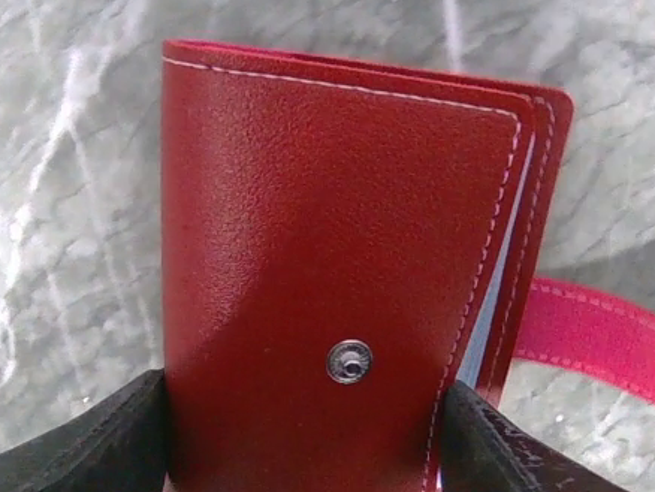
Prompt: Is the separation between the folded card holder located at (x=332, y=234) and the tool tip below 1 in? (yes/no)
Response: No.

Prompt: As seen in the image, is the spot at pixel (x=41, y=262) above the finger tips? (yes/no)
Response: Yes.

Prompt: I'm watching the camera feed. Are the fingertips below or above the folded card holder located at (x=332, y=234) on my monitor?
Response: Below.

